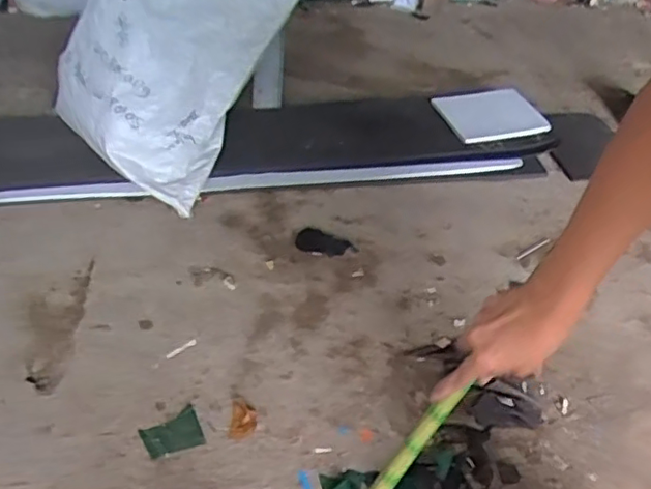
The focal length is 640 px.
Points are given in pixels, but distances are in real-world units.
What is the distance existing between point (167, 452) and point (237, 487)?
12.3 cm

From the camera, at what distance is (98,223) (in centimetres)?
130.0

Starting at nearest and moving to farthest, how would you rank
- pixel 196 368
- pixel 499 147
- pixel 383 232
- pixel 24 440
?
pixel 24 440 < pixel 196 368 < pixel 383 232 < pixel 499 147

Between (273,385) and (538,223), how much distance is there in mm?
741

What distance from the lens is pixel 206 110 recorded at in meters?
1.31

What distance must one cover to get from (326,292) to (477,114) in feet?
2.62

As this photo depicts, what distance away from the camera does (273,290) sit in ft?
3.98

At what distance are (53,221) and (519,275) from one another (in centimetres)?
95.6

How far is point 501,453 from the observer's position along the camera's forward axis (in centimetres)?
99.9

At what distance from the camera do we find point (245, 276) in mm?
1227

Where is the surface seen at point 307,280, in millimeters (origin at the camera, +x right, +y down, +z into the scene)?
(-34, 70, 1241)

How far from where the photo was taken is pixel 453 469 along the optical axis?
3.111 feet

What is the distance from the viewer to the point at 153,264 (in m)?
1.23

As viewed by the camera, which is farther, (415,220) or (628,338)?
(415,220)

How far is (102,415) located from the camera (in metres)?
0.99

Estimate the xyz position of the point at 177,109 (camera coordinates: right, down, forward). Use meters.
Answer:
(-0.301, -0.274, 1.290)

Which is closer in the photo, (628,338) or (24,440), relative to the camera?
(24,440)

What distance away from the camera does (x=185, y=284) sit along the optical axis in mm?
1208

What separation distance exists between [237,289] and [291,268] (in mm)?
120

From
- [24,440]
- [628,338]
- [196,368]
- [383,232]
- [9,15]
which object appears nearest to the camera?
[24,440]

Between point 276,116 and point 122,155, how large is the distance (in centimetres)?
51.7

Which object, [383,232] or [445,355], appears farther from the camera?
[383,232]

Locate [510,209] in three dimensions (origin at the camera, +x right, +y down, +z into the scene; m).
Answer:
(0.429, -0.080, 1.470)
